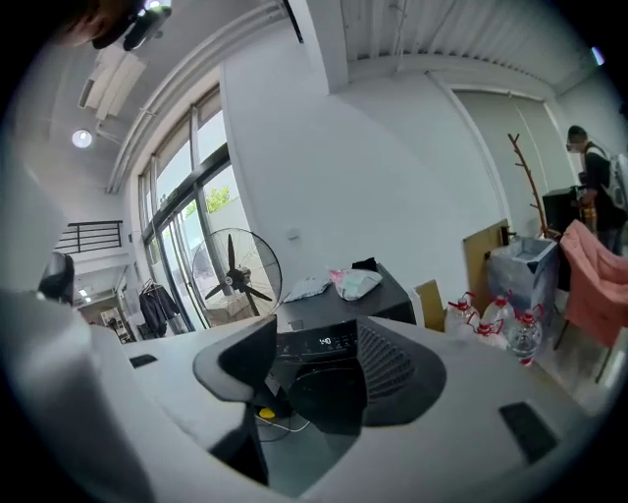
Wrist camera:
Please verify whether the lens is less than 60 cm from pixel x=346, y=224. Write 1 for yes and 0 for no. 0
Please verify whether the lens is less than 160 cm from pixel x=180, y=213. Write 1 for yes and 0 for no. 0
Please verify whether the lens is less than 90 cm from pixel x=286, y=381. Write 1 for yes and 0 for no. 1
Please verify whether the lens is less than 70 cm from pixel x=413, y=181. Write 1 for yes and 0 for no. 0
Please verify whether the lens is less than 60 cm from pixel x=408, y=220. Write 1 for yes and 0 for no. 0
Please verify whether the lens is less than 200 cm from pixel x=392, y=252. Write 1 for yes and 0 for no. 1
